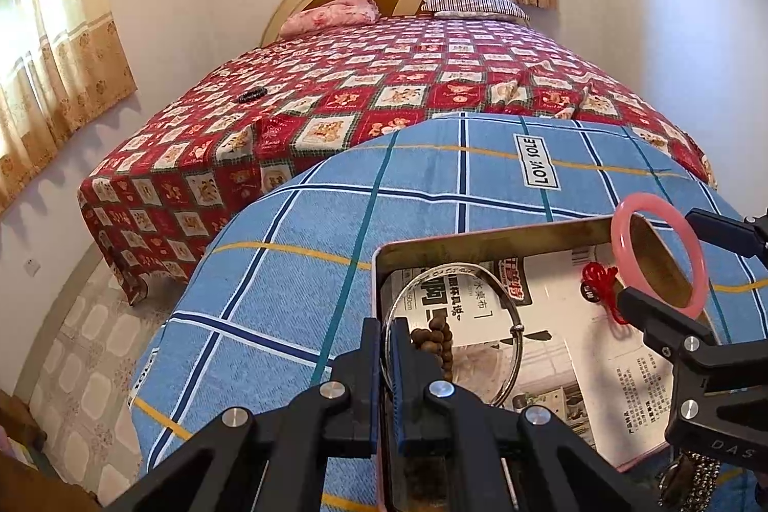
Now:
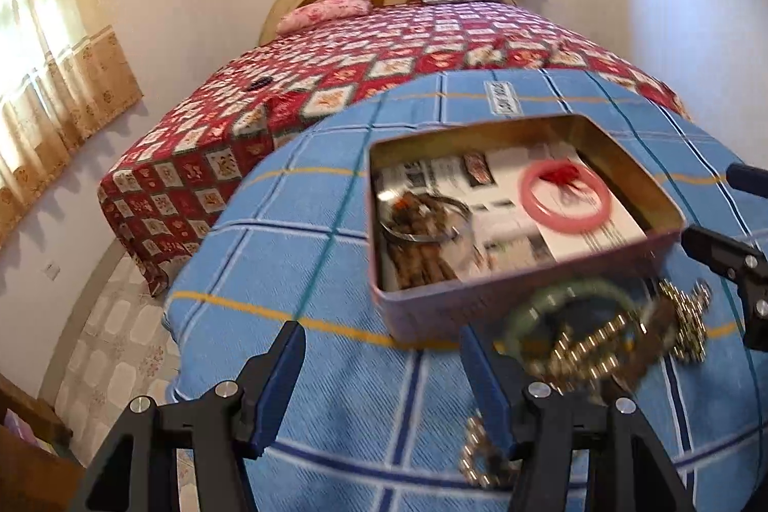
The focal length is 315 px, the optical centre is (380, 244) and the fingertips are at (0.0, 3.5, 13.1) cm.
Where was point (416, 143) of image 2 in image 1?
[440, 246]
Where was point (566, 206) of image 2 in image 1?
[608, 339]
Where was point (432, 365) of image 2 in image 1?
out of view
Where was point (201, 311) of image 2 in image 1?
[167, 444]
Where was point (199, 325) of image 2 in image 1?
[166, 463]
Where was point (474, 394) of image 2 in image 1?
out of view
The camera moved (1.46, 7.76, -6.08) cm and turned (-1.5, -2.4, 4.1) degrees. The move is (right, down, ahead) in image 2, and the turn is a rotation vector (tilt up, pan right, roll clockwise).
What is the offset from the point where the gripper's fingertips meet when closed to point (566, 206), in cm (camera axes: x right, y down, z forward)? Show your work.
Match in image 1: (608, 339)
Lens distortion: too large to triangulate
Depth ≈ 21.7 cm
Right of the camera ≈ 14.7 cm
Down from the camera ≈ -3.0 cm
Offset = (right, down, depth) − fingertips = (14.7, -3.0, 21.7) − (0.0, 3.5, 13.1) = (14.7, -6.5, 8.6) cm
Is that point where the fingertips would close? no
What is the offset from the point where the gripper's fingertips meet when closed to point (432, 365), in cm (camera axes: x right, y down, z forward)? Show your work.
Match in image 1: out of view, so can't triangulate
Depth ≈ 16.3 cm
Right of the camera ≈ 2.9 cm
Down from the camera ≈ 6.7 cm
Offset = (right, down, depth) − fingertips = (2.9, 6.7, 16.3) − (0.0, 3.5, 13.1) = (2.9, 3.2, 3.2) cm
Is that point where the fingertips would close? no
